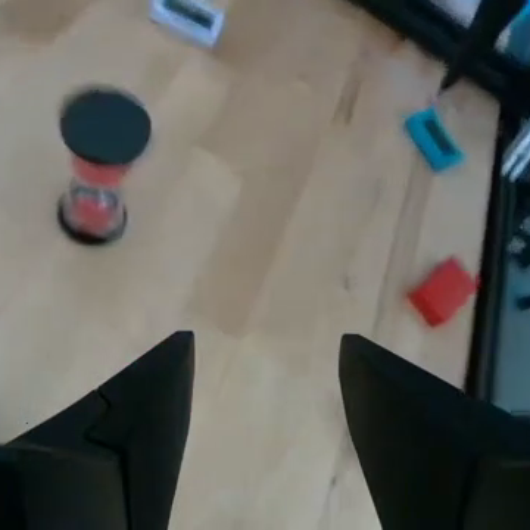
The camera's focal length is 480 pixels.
With the gripper as reference, the small hourglass seen at column 103, row 119 sits to the left.
Lining my fingers up with the red plug block seen at column 440, row 295 takes a sideways move of 6.8 inches to the right.
To line the gripper up with the small hourglass seen at column 103, row 119 in its own frame, it must move 1.7 inches up.
Along where the gripper points, the separation between its tips and the red plug block seen at column 440, row 295 is 10.6 inches.
Looking down the gripper's axis, the fingertips are behind the small hourglass seen at column 103, row 119 by 6.2 inches.
